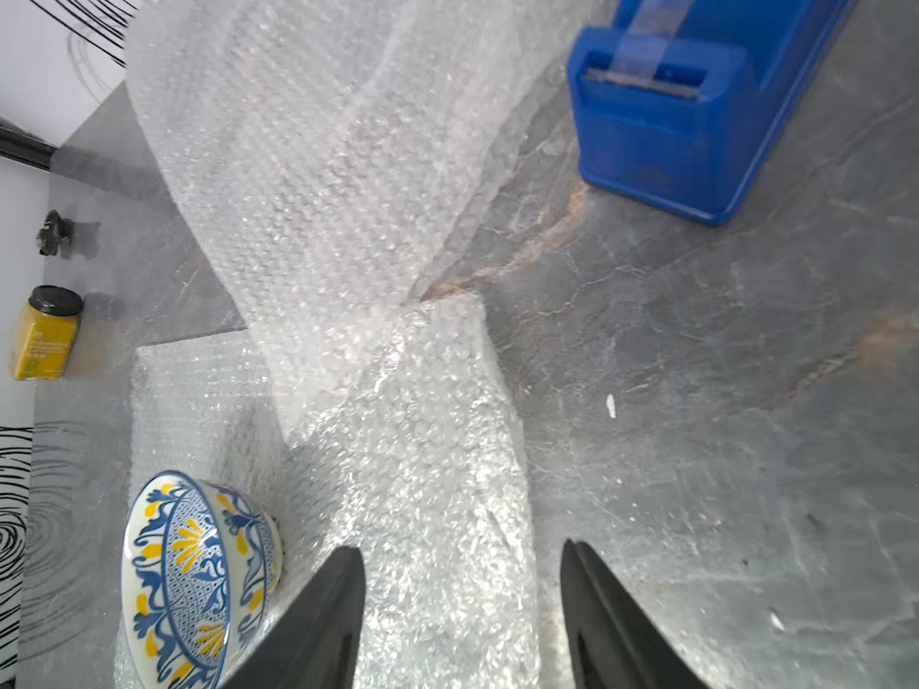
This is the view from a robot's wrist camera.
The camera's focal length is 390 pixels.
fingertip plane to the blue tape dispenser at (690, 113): 5.2 cm
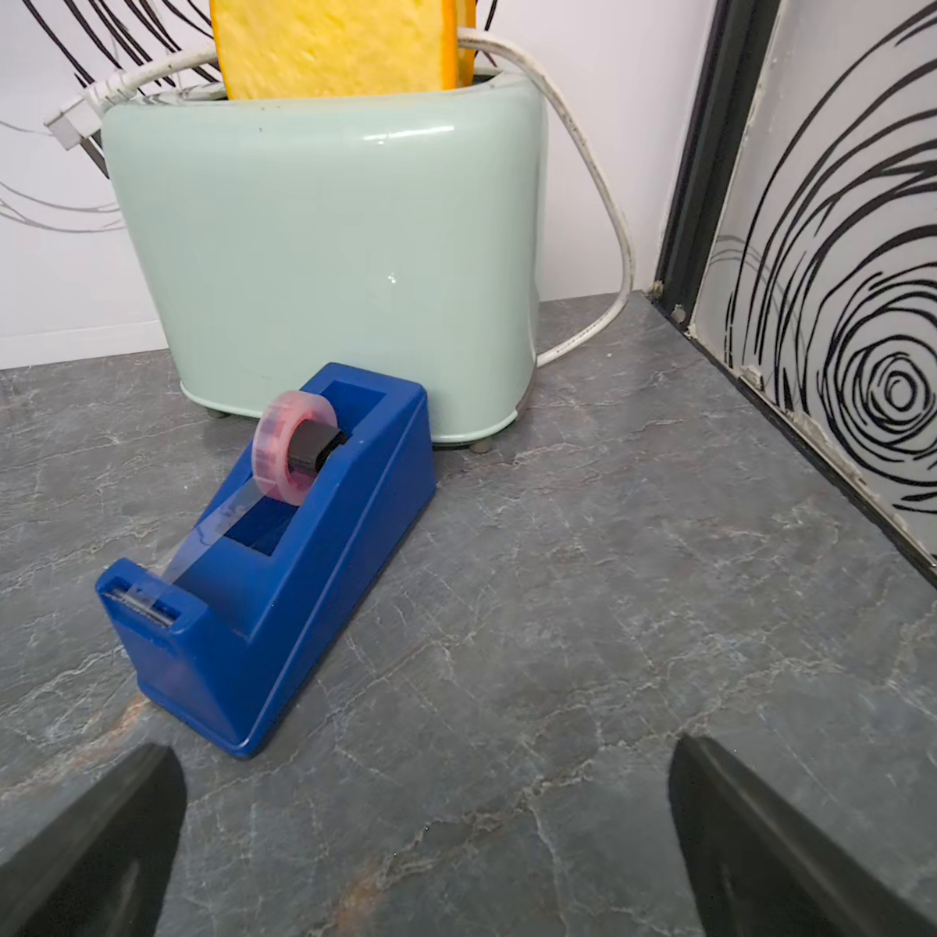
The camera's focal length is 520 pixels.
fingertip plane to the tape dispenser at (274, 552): 10.1 cm
